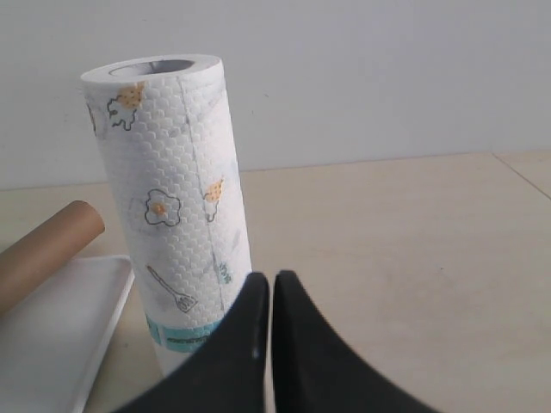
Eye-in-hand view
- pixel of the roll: (168,198)
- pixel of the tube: (43,249)
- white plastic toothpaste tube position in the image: Not in view
